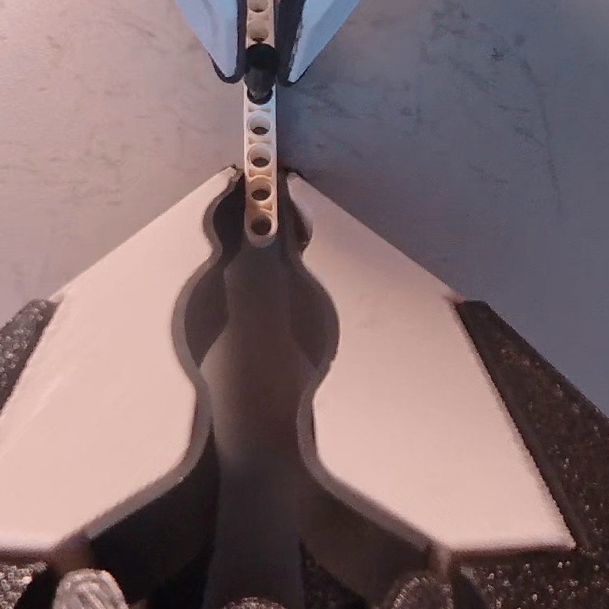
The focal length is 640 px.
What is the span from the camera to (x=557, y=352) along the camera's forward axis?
161mm

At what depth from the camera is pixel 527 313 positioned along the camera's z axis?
0.161 metres

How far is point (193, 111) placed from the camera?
0.152 metres

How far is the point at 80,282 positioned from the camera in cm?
10.0

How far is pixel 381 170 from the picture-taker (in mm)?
159

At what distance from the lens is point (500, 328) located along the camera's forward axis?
0.095 m

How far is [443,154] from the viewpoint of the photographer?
163 mm

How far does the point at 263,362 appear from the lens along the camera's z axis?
0.147 meters

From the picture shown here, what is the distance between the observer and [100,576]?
0.062 metres
